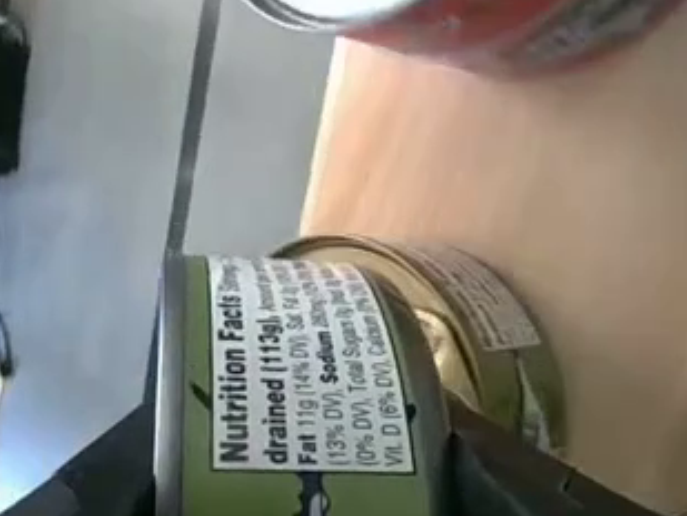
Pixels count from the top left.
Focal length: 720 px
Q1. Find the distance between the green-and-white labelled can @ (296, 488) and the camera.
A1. Depth: 7.6 centimeters.

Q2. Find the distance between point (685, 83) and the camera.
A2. Depth: 15.1 centimeters.

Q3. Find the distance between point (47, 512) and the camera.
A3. Depth: 6.1 centimeters.

